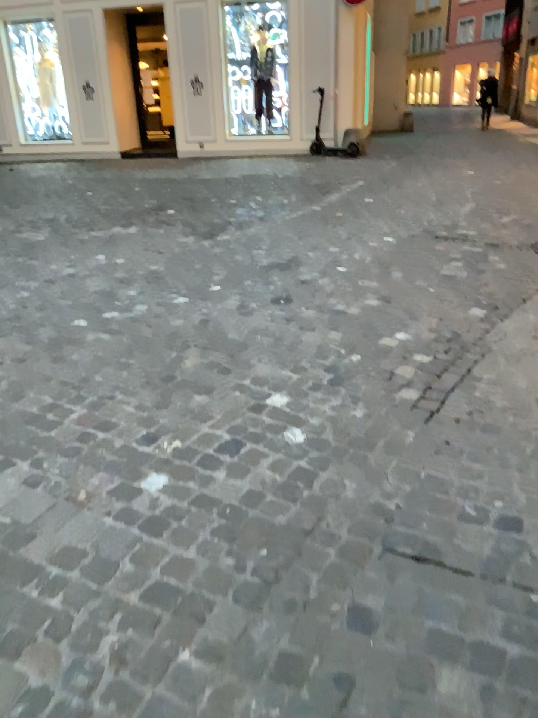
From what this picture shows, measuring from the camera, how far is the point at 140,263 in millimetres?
4773

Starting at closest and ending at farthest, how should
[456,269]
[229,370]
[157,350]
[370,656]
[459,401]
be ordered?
[370,656] → [459,401] → [229,370] → [157,350] → [456,269]

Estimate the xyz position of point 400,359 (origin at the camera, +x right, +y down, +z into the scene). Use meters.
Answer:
(0.66, 0.04, 2.98)

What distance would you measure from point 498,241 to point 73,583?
4429 mm

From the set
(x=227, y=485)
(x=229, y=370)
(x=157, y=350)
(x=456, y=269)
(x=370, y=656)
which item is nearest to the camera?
(x=370, y=656)

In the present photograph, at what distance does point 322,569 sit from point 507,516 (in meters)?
0.62

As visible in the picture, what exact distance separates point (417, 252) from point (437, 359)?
6.54 ft

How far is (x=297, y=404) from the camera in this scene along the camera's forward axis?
8.48 feet

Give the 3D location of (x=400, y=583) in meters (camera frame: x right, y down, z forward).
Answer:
(0.36, 0.64, 1.63)

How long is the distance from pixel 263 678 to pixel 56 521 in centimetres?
87

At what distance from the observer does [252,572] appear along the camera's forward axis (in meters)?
1.70

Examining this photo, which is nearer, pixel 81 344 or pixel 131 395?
pixel 131 395

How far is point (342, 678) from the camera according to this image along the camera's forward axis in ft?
4.51

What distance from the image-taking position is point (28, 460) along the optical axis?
7.34 feet

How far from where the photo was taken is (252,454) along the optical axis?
2.23 m

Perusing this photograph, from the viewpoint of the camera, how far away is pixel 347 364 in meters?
2.93

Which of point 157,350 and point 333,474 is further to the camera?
point 157,350

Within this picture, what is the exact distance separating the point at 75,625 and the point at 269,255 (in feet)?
11.8

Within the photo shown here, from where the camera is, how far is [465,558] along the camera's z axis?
1702 millimetres

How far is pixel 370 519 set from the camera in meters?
1.89

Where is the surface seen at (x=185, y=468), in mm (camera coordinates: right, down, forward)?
(-299, 423, 2152)

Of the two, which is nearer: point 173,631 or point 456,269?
point 173,631

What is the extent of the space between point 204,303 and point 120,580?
7.66 feet
